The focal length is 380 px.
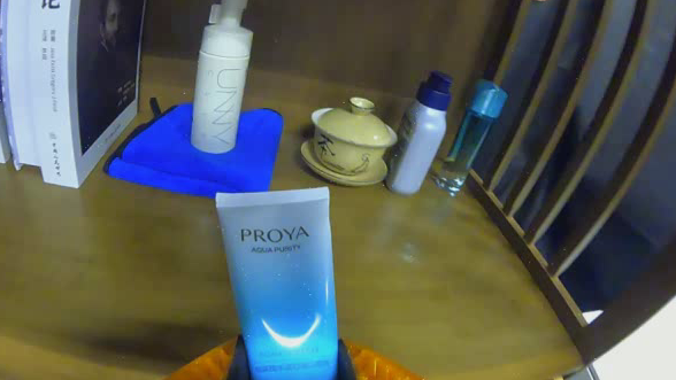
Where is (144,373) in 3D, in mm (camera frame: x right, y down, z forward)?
(-94, 109, 151)

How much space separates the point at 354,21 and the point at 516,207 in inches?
10.89

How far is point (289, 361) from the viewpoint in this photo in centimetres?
11.4

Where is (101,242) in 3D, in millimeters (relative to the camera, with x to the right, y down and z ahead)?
(-157, 42, 215)

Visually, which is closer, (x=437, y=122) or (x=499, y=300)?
(x=499, y=300)

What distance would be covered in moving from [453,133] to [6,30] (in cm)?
45.5

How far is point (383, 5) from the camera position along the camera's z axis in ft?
1.167

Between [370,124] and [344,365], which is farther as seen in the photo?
[370,124]

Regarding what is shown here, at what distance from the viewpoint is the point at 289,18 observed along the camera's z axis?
1.153 ft

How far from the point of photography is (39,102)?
7.81 inches

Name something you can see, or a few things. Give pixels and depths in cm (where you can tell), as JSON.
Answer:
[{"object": "countertop", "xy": [63, 274], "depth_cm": 18.1}, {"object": "folded blue cloth", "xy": [198, 162], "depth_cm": 29.2}, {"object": "teal bottle", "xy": [468, 137], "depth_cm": 37.9}, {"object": "saucer", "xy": [336, 178]}, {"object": "blue tube", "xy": [282, 309], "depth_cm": 11.4}, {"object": "small white bottle", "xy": [420, 131], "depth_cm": 32.9}]

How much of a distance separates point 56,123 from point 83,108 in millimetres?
27

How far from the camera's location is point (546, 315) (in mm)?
263

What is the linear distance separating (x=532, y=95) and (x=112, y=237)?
401 mm

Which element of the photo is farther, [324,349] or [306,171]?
[306,171]

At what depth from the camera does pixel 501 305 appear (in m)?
0.264

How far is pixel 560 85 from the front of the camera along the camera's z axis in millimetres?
310

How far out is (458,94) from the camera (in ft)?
1.439
